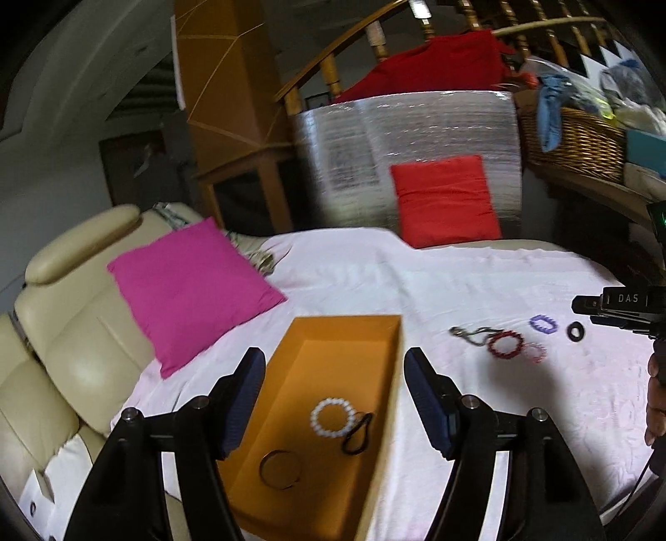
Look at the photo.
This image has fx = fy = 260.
nearer to lens (the red cushion seen at <446, 200> / the open orange box seen at <333, 354>)	The open orange box
the magenta cushion seen at <187, 287> depth estimate	57 centimetres
deeper object, the silver wrapped block seen at <375, 146> vs pixel <372, 374>	The silver wrapped block seen at <375, 146>
depth reading for pixel <306, 100>	325 centimetres
depth diff pixel <245, 201> - pixel <219, 243>	38 centimetres
depth offset pixel <218, 117> relative to the pale pink sheet seen at <458, 291>	34 centimetres
distance camera to pixel <411, 477>	23 centimetres
